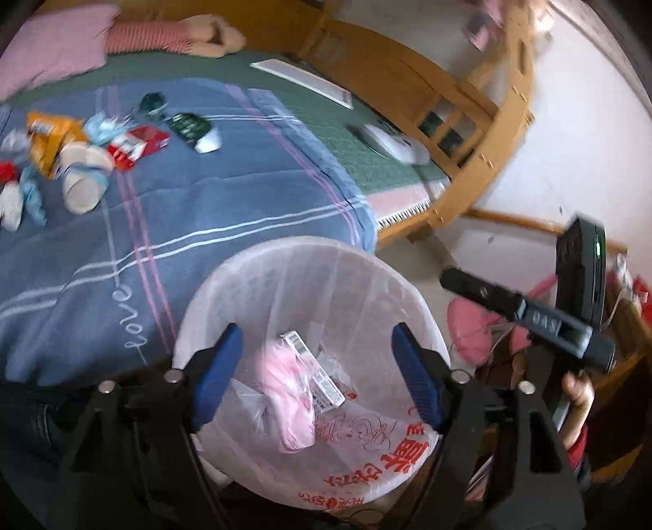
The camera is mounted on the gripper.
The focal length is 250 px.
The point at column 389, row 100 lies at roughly 44 in from the camera.
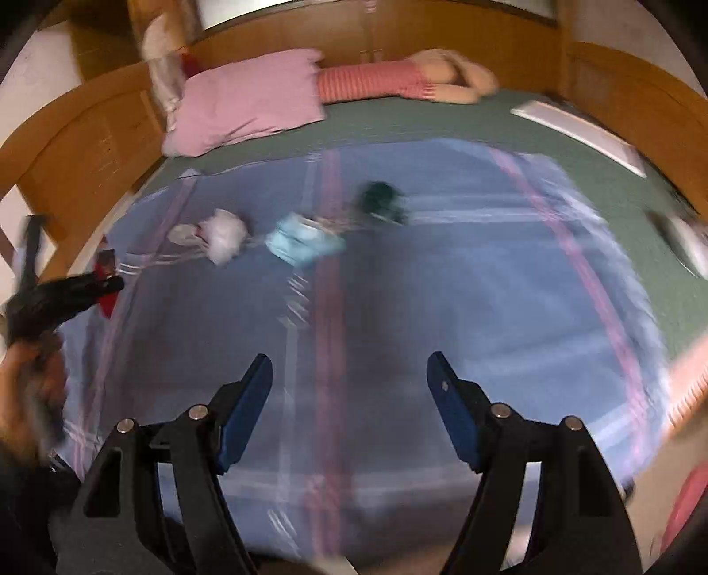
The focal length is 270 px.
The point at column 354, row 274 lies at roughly 12 in from the camera.
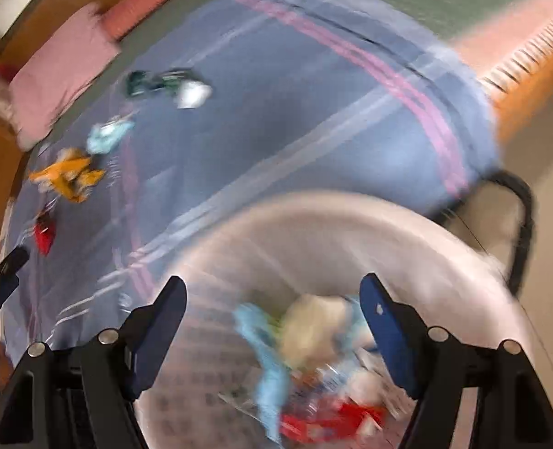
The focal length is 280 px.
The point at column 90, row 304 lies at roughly 12 in from the camera.
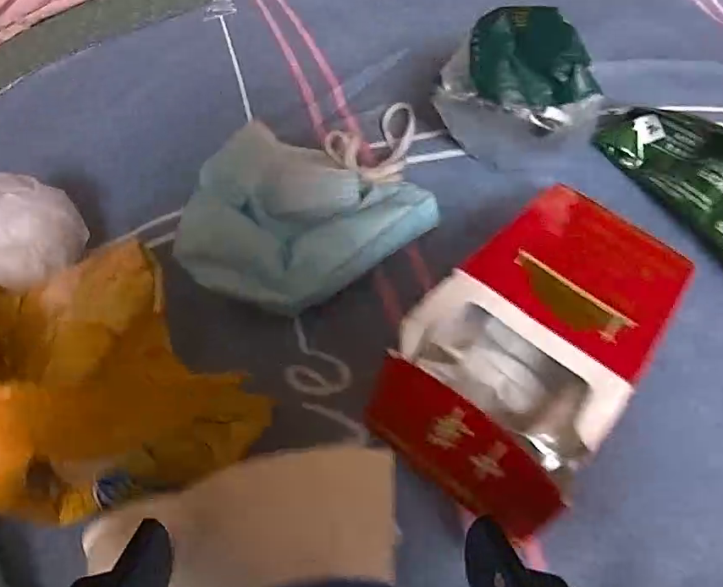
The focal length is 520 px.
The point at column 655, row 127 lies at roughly 7 in from the camera.
